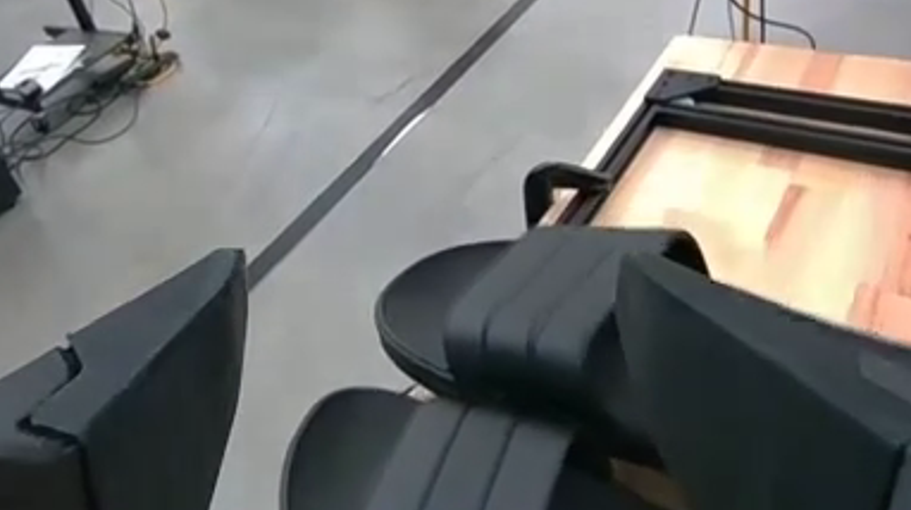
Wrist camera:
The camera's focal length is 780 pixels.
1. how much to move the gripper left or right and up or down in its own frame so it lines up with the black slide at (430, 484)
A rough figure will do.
You'd move 2cm to the right and 19cm down.
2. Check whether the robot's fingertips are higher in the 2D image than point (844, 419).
Yes.
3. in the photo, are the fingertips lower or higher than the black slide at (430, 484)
The fingertips are higher in the photo.
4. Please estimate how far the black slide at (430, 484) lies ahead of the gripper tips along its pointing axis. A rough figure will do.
Around 16cm to go.
